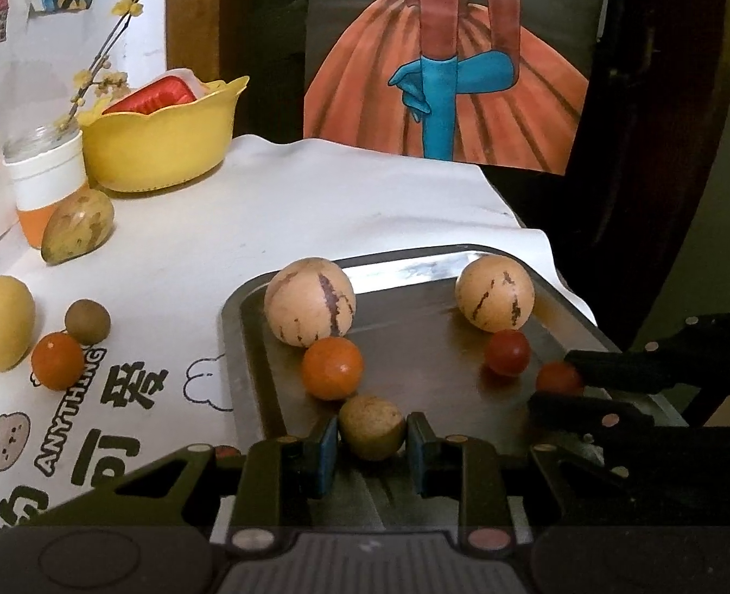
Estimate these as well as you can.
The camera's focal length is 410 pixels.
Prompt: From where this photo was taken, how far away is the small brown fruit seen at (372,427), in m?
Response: The small brown fruit seen at (372,427) sits about 0.147 meters away.

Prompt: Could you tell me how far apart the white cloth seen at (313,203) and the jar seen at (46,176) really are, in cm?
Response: About 25.2 centimeters.

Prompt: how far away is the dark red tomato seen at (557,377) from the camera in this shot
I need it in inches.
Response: About 6.7 inches from the camera.

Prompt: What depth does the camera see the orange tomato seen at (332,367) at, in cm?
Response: 17.4 centimeters or so.

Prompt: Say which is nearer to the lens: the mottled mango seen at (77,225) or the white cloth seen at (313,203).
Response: The mottled mango, I think.

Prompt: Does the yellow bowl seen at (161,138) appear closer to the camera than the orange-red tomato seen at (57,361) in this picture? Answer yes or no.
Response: no

